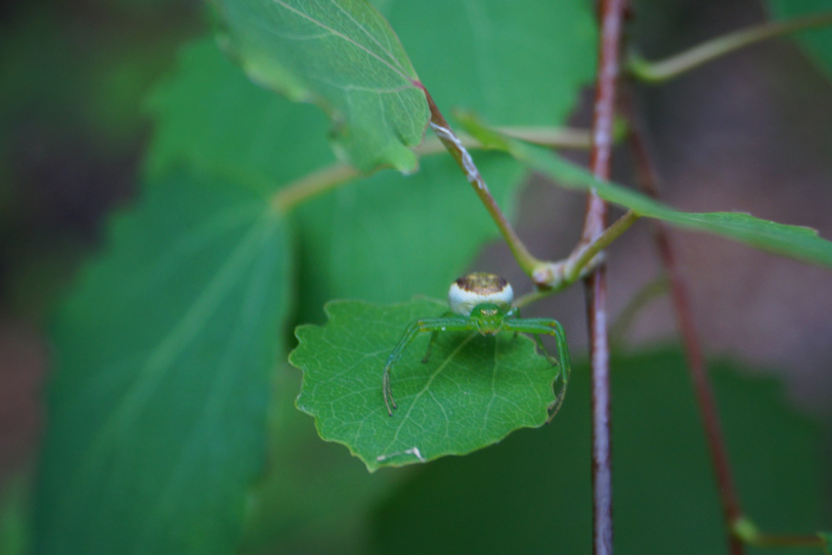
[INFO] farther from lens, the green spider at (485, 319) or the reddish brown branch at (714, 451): reddish brown branch
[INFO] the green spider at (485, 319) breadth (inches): 0.5
